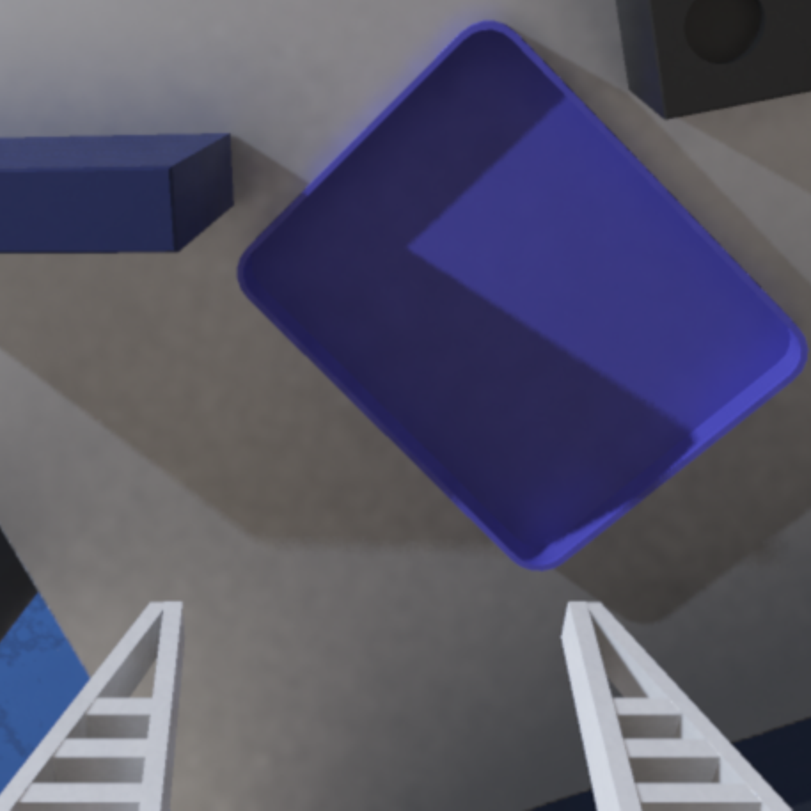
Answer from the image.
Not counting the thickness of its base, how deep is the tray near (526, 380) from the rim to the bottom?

13 mm

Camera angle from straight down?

20°

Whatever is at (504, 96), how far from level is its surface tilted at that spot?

0°

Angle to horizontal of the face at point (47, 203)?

0°

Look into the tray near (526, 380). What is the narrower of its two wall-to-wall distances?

103 mm

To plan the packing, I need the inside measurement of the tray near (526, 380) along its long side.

130 mm

